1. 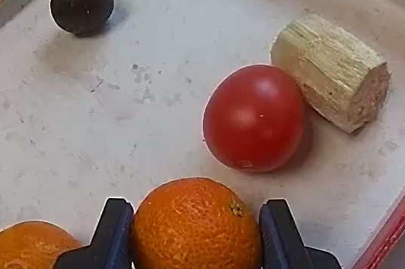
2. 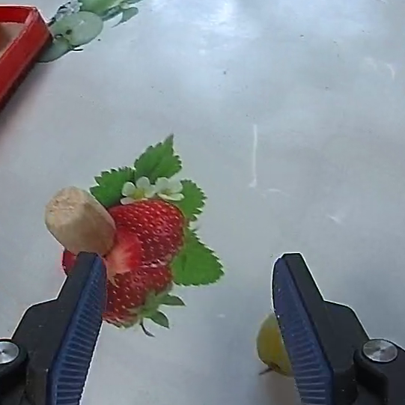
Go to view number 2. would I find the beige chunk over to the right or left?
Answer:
left
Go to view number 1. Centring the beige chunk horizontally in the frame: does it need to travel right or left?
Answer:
left
